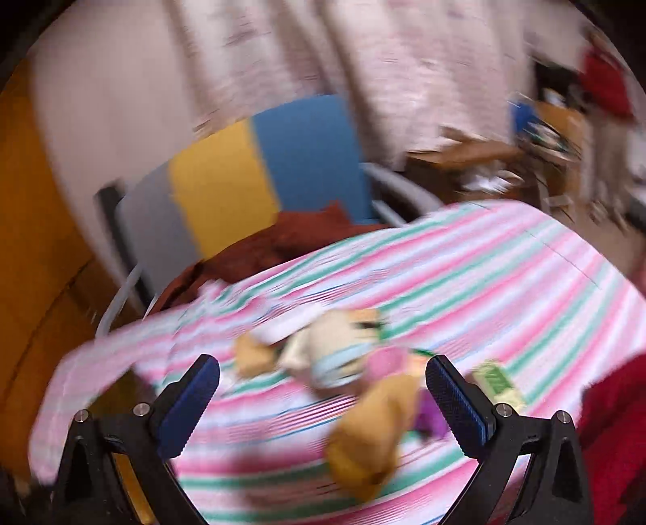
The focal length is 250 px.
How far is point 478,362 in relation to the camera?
0.789ft

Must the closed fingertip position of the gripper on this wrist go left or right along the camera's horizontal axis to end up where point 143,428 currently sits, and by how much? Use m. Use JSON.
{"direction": "left", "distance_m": 0.056}

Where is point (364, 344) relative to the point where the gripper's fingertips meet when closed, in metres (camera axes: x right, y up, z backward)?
(0.037, -0.019, -0.088)

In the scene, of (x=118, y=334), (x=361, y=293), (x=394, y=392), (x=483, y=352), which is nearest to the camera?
(x=394, y=392)

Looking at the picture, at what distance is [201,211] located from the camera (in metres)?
0.894

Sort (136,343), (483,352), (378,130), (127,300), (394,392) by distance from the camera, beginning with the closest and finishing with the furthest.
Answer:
(394,392), (483,352), (136,343), (378,130), (127,300)

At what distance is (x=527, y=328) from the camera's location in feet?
0.790

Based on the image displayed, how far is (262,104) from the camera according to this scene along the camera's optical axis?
0.885 metres

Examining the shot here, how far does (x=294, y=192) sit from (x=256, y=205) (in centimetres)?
15.9

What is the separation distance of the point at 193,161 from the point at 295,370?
3.092 ft

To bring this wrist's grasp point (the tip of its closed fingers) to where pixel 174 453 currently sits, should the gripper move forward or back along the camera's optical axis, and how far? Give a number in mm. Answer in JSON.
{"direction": "back", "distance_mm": 72}

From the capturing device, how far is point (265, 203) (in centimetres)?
91.2

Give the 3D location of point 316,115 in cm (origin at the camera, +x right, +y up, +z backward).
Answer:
(-2.2, 65.3, -81.5)

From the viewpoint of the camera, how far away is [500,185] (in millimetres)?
751

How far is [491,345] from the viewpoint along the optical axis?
0.815 ft

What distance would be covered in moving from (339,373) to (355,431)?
7.2 cm

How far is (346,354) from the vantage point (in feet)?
0.689

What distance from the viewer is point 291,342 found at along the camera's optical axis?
28.8cm

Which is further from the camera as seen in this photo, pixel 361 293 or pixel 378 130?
pixel 378 130

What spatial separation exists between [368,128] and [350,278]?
76.8cm

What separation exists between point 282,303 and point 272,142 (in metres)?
0.720

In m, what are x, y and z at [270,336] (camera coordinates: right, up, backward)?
(-0.060, -0.063, -0.281)

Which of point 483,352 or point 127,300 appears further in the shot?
point 127,300

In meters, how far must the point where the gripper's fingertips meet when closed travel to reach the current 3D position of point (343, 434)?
0.073

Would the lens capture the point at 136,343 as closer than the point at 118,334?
Yes

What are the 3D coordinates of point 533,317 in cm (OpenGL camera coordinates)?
(29.2, -4.8, -24.7)

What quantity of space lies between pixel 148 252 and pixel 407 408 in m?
1.190
